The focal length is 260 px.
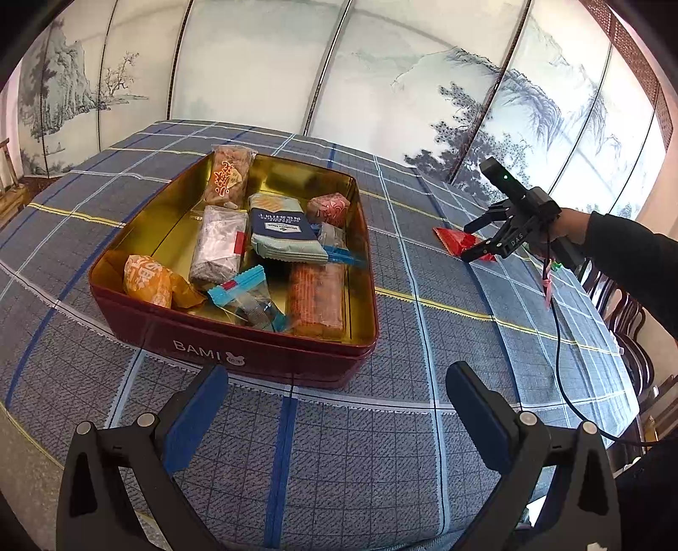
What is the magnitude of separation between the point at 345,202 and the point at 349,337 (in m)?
0.156

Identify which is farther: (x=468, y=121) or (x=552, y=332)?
(x=468, y=121)

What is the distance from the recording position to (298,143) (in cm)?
50.5

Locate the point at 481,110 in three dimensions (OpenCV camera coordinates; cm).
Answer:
(45.2, -55.6, 58.5)

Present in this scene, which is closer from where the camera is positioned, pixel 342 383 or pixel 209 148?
pixel 342 383

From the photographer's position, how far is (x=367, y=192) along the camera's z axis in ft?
1.321

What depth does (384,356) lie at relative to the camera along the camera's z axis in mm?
190

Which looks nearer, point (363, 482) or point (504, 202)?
point (363, 482)

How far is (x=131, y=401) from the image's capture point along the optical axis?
108 mm

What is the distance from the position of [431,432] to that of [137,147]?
612 millimetres

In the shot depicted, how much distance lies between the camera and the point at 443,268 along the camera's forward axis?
0.307 m

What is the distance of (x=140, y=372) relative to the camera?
4.83 inches

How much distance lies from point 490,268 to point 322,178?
0.283 meters

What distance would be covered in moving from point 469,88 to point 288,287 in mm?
822

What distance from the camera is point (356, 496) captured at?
113mm

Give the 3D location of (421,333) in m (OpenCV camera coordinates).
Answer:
(0.074, 0.040, 0.219)

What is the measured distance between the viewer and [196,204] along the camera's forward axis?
0.820ft

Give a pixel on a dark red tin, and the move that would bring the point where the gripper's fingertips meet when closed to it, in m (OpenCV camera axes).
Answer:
[237,343], offset (-0.049, -0.007, -0.010)

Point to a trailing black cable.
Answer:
(558, 372)
